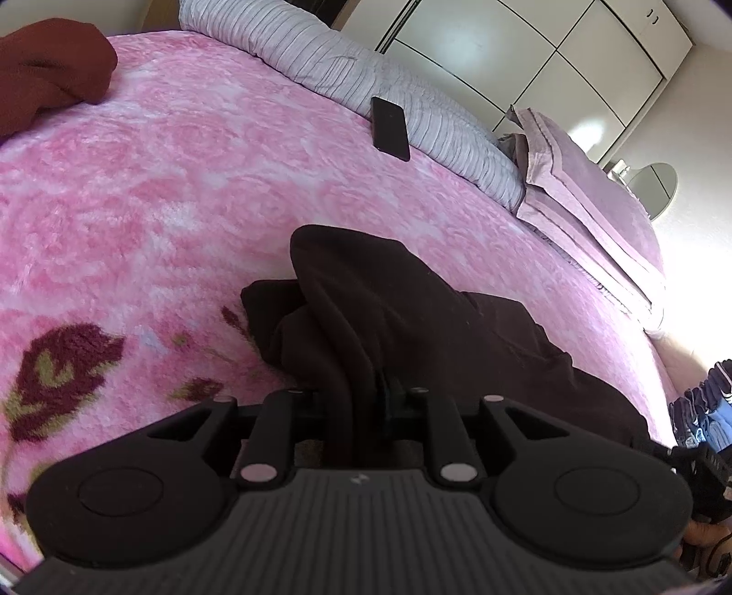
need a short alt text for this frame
A black gripper at a dark brown cloth on a pink floral bedspread, with white cabinets behind.
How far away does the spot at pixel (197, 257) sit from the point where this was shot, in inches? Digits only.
6.8
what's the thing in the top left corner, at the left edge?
It's a bunched-up reddish-brown cloth.
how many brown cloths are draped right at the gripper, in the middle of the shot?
There is one dark brown cloth there.
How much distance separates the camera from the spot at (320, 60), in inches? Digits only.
22.3
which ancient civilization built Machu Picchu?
The Inca
